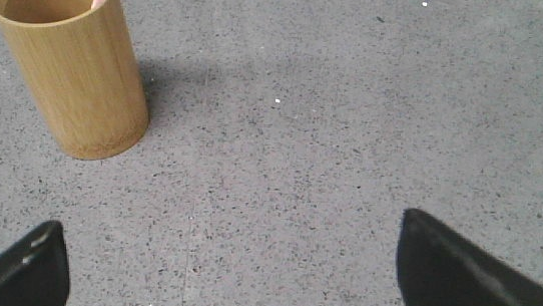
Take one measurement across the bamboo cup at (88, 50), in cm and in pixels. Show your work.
Physical size ≈ 7.5 cm
Opposite edges: (26, 81), (127, 31)
Size in the image = √((127 - 26)² + (81 - 31)²) = 113 px
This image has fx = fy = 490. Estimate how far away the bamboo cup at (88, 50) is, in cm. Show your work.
Depth = focal length × physical size / size in the image = 490 × 7.5 / 113 = 32.5 cm
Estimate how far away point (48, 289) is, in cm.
10.0
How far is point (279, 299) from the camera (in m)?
0.30
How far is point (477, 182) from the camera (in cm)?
35.5
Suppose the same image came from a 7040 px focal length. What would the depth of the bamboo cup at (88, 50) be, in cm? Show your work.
Depth = focal length × physical size / size in the image = 7040 × 7.5 / 113 = 467.3 cm
